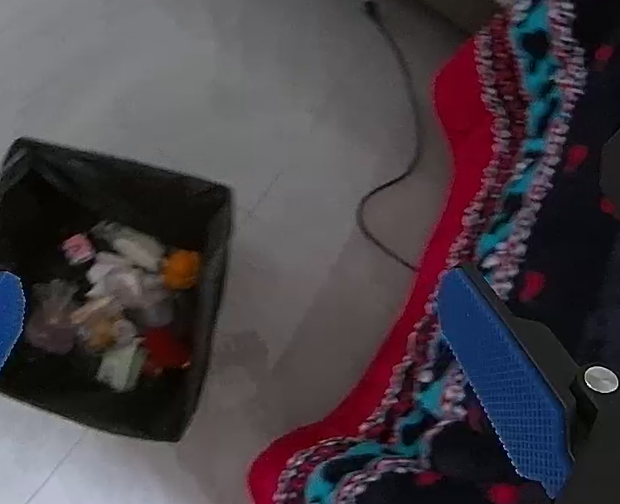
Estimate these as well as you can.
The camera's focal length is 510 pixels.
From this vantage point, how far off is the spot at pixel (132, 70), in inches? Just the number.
34.4

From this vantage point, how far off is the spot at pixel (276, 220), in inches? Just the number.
34.3

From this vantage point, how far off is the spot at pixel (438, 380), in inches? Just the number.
19.7

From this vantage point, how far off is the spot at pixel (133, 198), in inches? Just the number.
27.0

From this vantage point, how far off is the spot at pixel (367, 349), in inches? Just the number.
33.5

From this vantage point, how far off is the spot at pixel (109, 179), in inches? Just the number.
25.5

